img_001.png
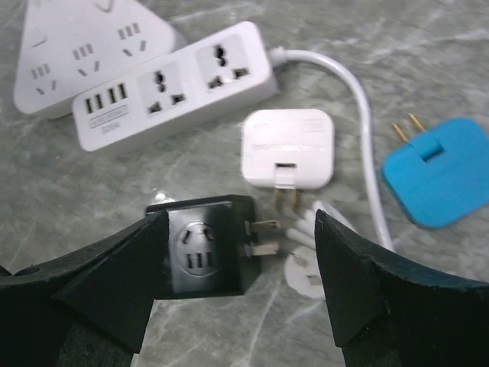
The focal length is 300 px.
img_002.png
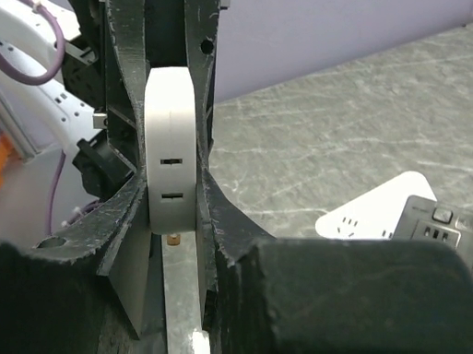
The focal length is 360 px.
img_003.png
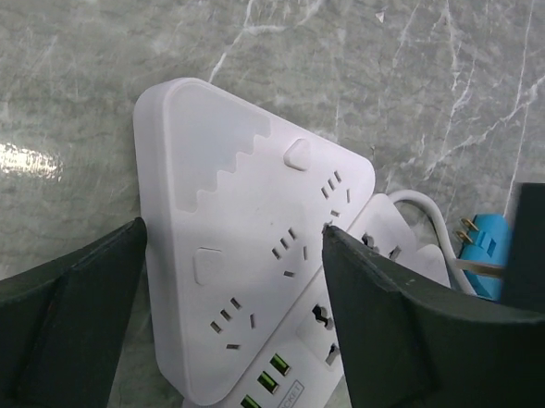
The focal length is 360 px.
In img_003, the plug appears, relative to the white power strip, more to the right.
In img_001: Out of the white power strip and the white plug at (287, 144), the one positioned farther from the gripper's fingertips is the white power strip.
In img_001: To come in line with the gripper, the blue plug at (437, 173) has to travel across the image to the left.
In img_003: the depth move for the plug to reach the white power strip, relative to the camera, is closer
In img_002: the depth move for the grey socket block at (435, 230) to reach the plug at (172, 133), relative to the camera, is closer
